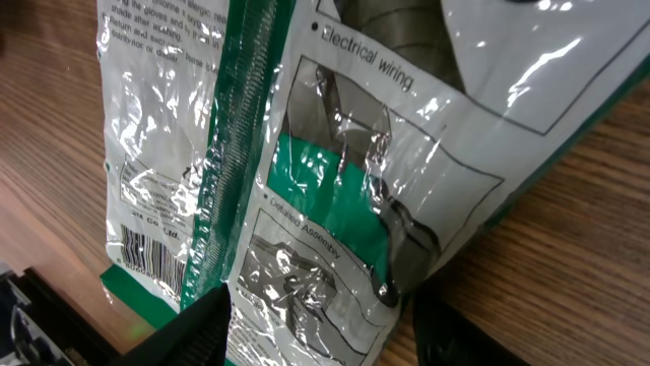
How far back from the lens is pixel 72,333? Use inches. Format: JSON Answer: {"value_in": 11.7}
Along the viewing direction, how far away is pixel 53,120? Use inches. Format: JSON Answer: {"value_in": 7.1}
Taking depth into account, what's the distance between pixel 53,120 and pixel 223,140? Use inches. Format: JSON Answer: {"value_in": 5.7}
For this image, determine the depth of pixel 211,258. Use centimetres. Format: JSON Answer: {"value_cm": 12.3}
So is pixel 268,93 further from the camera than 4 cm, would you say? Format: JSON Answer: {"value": true}
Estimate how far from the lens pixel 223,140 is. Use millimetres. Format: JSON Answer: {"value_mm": 100}
